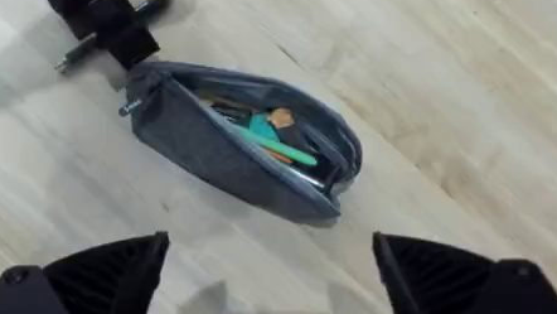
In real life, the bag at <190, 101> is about 23.3 cm long.
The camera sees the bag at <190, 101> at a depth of 39.5 cm.
